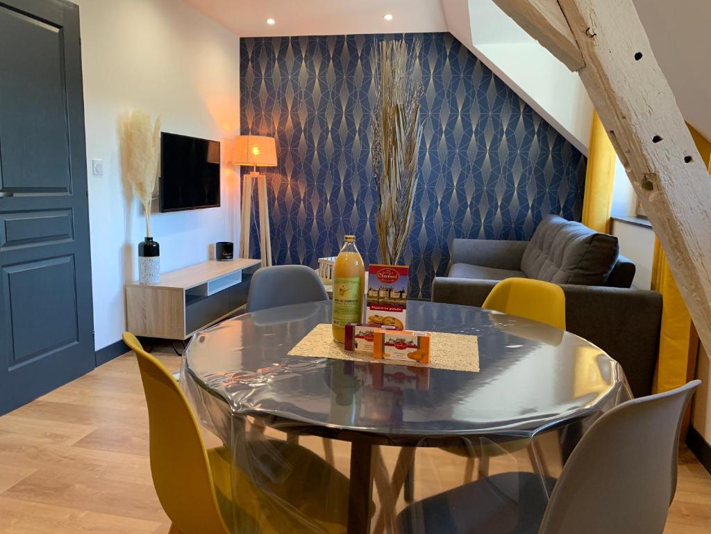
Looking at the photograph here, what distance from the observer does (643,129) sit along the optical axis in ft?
4.98

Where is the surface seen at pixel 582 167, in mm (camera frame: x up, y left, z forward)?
(914, -2080, 5000)

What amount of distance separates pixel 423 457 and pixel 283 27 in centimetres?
473

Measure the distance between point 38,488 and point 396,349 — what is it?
1.64 meters

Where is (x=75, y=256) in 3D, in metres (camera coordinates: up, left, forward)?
(0.06, 1.65, 3.20)

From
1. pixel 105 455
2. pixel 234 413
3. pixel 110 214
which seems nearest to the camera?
pixel 234 413

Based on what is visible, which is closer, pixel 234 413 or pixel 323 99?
pixel 234 413

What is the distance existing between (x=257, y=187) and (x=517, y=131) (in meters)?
2.61

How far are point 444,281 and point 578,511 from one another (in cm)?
214

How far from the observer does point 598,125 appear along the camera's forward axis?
4410 mm

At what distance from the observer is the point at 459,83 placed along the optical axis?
5078 millimetres

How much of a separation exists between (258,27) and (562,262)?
3567mm

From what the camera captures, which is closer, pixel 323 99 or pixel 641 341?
pixel 641 341

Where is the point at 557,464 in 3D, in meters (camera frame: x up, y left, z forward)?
(-0.42, -0.43, 1.16)

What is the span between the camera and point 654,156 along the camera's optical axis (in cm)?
151

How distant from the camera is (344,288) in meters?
1.51

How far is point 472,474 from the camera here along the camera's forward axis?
3.99 ft

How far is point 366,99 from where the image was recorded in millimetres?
5254

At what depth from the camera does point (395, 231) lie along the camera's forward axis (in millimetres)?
1753

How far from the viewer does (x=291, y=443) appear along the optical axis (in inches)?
48.6

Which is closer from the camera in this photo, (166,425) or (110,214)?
(166,425)

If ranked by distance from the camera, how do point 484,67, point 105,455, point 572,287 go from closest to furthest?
point 105,455 < point 572,287 < point 484,67

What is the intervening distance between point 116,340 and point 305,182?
98.2 inches
